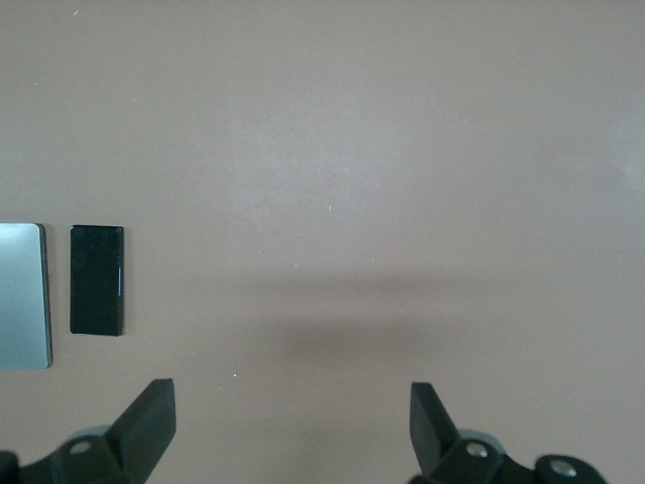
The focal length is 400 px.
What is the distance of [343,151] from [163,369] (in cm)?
40.7

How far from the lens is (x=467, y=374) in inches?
22.59

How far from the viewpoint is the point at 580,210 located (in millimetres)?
555

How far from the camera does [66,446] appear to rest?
0.346 feet

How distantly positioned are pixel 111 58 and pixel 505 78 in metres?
0.544

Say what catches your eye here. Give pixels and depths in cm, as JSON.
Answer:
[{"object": "laptop", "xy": [16, 294], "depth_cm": 56.9}, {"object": "phone", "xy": [97, 278], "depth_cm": 56.7}]

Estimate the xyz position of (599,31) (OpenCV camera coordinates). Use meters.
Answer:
(0.375, -0.285, 0.539)

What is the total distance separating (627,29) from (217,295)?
669mm

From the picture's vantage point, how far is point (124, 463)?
114 mm

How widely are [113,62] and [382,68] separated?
0.372 m

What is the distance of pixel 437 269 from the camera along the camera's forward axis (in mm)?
564

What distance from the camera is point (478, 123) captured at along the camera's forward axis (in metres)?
0.550

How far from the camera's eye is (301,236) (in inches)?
22.22

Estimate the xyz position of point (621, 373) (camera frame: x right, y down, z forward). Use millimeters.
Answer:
(431, 190, 569)

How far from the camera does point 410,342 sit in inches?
22.51
